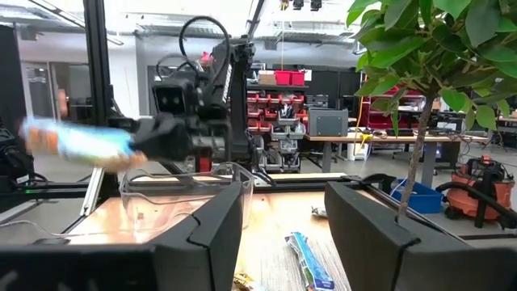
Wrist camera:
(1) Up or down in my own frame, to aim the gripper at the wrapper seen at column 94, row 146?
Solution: down
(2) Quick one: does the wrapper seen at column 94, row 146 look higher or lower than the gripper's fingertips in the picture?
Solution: higher
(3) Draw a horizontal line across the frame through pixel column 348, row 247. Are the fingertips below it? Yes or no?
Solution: no
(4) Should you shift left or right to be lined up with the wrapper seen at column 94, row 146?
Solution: left
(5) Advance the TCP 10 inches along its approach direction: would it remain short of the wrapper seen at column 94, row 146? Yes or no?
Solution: no
